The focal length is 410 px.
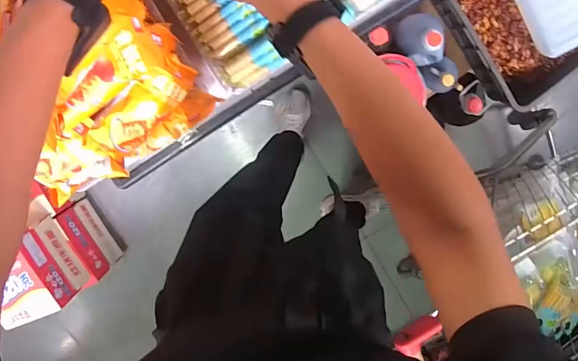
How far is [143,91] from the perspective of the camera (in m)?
0.411

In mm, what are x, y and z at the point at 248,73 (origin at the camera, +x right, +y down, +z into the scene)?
(-52, -137, 513)

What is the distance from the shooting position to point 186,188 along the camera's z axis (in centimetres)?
161.5

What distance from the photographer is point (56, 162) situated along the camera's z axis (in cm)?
46.5

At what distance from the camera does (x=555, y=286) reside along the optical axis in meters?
0.753

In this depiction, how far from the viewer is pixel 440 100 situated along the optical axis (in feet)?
3.549

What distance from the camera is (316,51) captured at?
0.307m

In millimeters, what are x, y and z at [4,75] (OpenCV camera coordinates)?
(-173, -59, 199)

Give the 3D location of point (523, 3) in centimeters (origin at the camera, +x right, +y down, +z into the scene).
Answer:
(56.9, -40.0, 79.4)

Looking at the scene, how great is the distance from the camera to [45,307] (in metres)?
1.184

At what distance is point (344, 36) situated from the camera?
294 mm

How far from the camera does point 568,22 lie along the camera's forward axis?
722 millimetres
